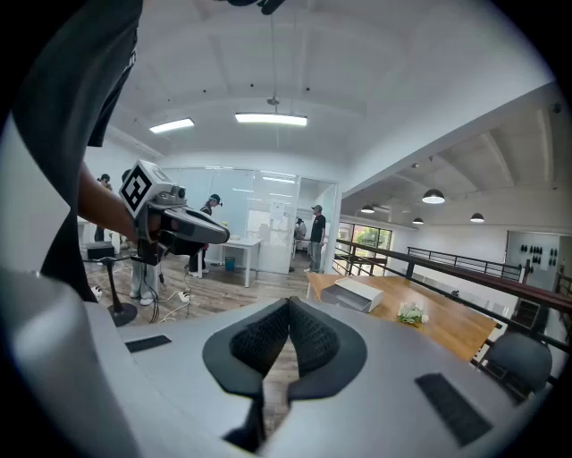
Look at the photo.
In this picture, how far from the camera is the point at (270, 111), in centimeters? 241.3 centimeters
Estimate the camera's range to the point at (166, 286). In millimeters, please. 1675 millimeters
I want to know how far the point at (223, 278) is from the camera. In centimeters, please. 249.6 centimeters
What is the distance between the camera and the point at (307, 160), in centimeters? 318.5 centimeters
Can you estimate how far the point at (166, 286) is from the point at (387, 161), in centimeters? 398.6 centimeters
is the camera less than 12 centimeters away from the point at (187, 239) nope
